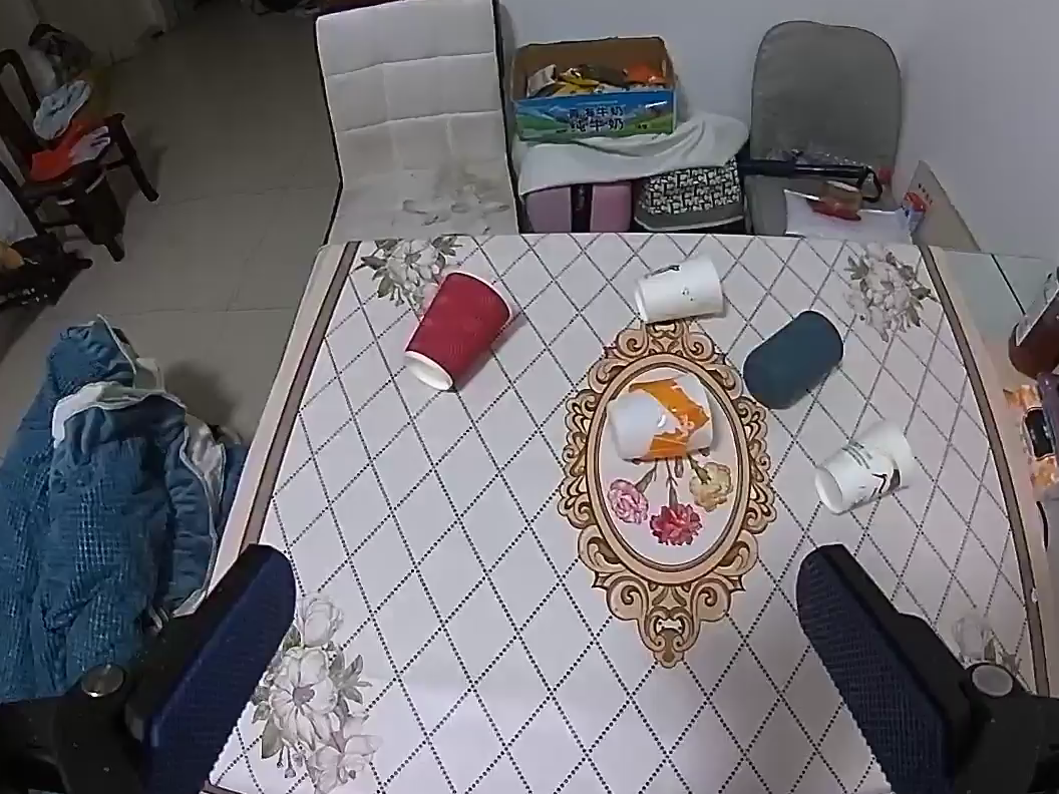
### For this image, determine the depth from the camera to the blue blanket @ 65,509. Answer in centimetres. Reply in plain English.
Seen from the camera, the blue blanket @ 65,509 lies at a depth of 80.0 cm.

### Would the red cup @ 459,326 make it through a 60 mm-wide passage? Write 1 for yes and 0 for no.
0

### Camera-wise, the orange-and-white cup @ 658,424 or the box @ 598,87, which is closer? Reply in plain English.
Looking at the orange-and-white cup @ 658,424 and the box @ 598,87, the camera sits closer to the orange-and-white cup.

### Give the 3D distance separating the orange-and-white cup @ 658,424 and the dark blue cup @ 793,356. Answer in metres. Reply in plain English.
From the orange-and-white cup @ 658,424 to the dark blue cup @ 793,356 it is 0.175 m.

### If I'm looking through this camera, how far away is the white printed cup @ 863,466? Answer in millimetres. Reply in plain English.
The estimated depth of the white printed cup @ 863,466 from the camera is 539 mm.

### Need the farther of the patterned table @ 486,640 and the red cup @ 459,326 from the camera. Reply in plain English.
Between the red cup @ 459,326 and the patterned table @ 486,640, the one that lies farther from the camera is the red cup.

